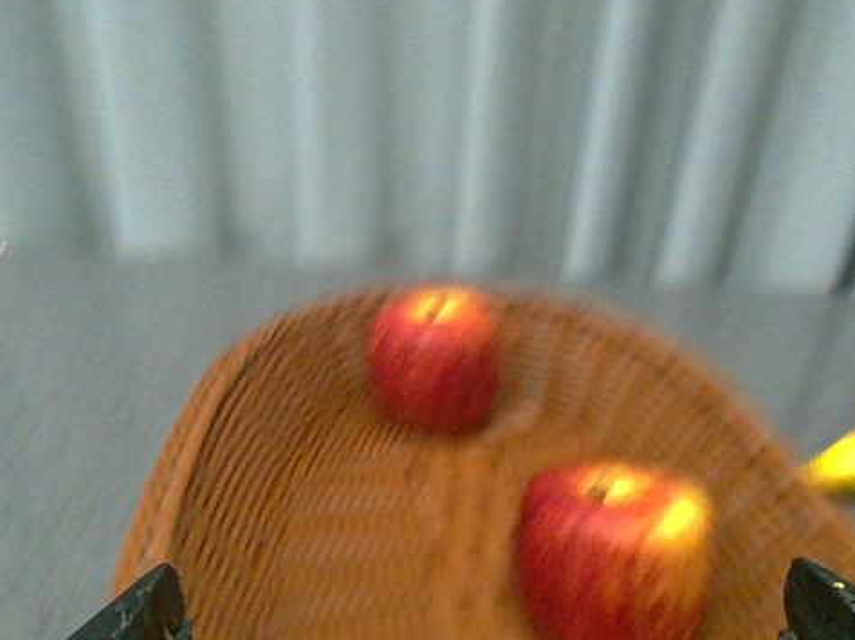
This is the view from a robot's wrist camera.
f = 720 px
[request] Distance of the apple at column 614, row 548 from the gripper fingertips?
Options: 9 centimetres | 6 centimetres | 21 centimetres | 14 centimetres
[reply] 14 centimetres
